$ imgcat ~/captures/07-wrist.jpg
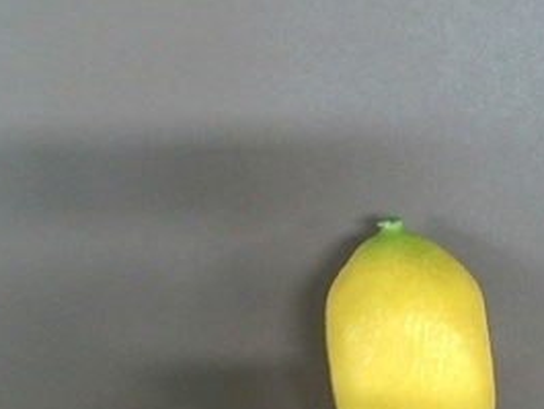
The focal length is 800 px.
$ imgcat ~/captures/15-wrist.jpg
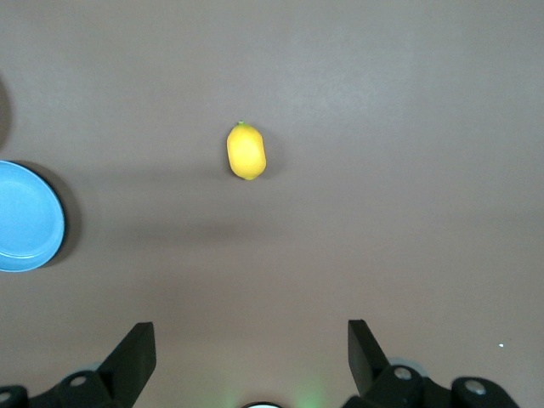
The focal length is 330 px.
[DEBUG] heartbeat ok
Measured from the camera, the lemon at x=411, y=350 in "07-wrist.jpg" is 0.255m away.
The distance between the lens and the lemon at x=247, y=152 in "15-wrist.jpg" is 0.498m.
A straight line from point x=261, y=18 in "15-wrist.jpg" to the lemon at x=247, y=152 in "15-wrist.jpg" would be 0.212m long.
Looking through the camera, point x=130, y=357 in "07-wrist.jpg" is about 0.334m away.
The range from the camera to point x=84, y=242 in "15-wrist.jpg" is 0.595m.
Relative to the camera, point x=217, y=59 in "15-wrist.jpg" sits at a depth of 0.521m.
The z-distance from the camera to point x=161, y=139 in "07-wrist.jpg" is 0.320m.
